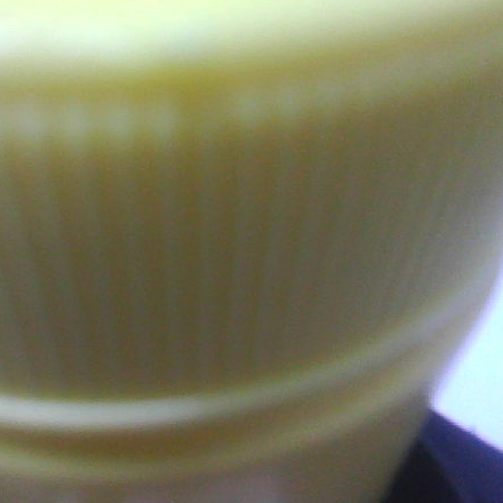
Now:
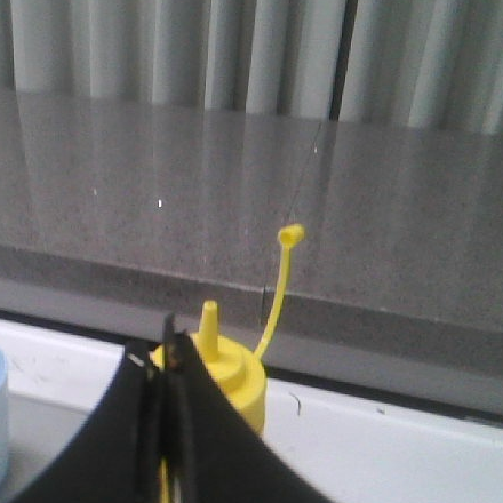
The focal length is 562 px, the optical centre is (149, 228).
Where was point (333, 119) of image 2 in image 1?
out of view
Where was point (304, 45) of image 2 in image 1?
out of view
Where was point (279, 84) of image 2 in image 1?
out of view
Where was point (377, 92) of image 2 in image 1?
out of view
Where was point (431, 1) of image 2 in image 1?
out of view
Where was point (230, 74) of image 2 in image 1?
out of view
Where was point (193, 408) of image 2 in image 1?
on the gripper
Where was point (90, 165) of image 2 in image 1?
out of view
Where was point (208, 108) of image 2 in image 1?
out of view
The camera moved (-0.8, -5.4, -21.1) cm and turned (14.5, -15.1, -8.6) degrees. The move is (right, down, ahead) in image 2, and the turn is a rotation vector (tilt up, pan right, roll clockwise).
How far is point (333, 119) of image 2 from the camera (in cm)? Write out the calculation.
Same point in image 1: out of view, so can't triangulate
Depth by eye ≈ 104.9 cm
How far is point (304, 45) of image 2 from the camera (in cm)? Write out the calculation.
Same point in image 1: out of view, so can't triangulate
Depth by eye ≈ 101.6 cm
